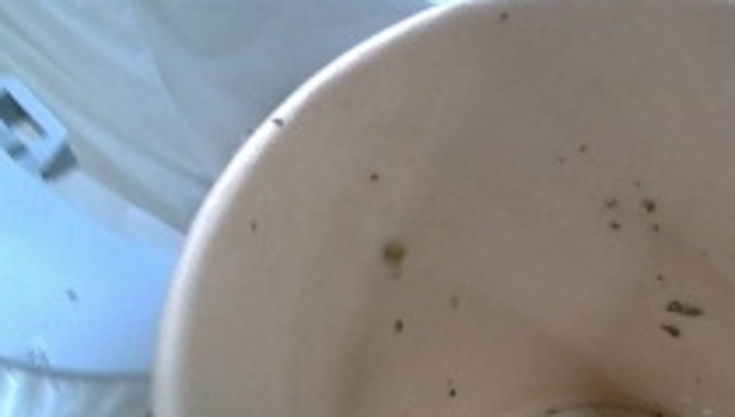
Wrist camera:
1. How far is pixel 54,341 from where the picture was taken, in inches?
6.3 inches.
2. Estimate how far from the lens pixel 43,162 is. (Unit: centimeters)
19.2 centimeters.
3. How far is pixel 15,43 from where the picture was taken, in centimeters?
27.5 centimeters.
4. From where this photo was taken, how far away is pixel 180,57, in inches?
13.1 inches.
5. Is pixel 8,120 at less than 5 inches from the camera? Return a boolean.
False
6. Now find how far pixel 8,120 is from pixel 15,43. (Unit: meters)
0.082 meters.
